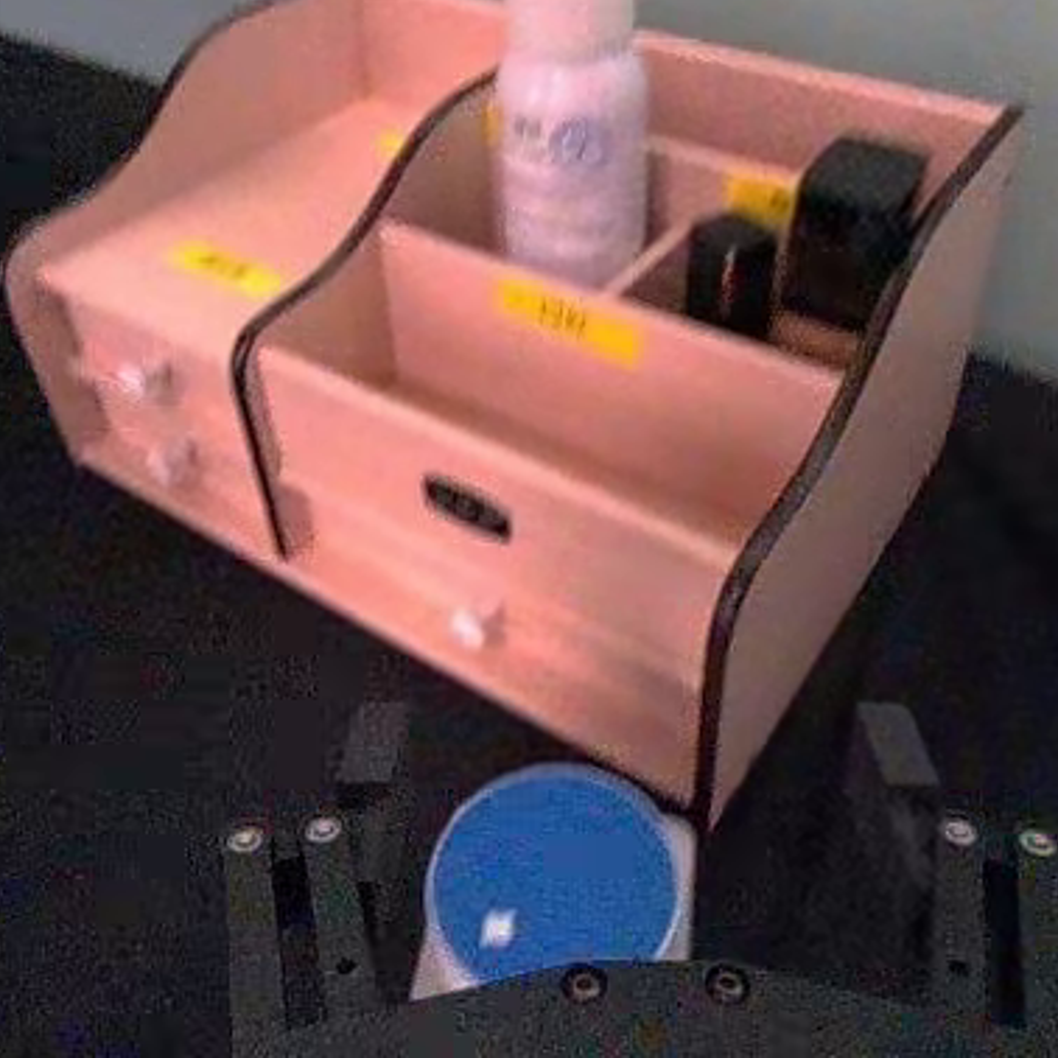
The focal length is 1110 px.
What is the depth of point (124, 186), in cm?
39.4
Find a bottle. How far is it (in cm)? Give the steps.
Location: (572, 99)
Endpoints: (496, 103), (645, 103)
Apparent span = 645 - 496 = 149 px
Real span ≈ 4.2 cm
Distance = focal length · real span / apparent span = 1110 · 4.2 / 149 = 31.3 cm
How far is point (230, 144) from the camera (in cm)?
42.8
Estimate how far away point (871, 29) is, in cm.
43.0
